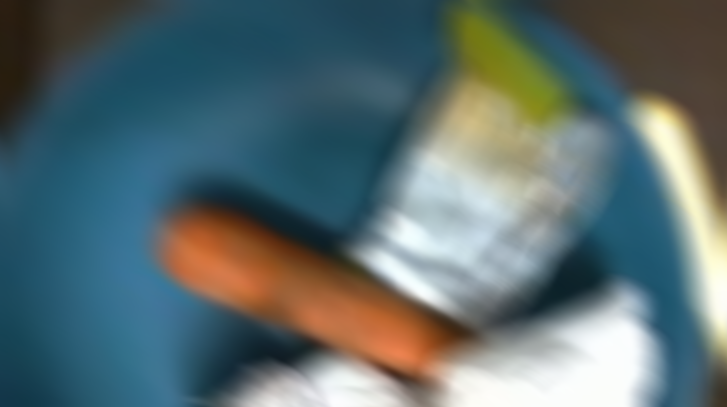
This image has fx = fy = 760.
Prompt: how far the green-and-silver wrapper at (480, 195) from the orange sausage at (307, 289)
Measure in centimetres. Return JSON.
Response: {"result_cm": 6.3}

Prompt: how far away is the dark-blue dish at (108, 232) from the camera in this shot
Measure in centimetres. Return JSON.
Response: {"result_cm": 22.9}

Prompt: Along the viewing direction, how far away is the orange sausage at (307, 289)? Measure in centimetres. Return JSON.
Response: {"result_cm": 22.7}

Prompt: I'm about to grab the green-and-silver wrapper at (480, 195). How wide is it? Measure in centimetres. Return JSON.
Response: {"result_cm": 5.7}

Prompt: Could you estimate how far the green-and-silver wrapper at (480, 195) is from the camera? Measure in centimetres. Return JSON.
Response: {"result_cm": 24.5}

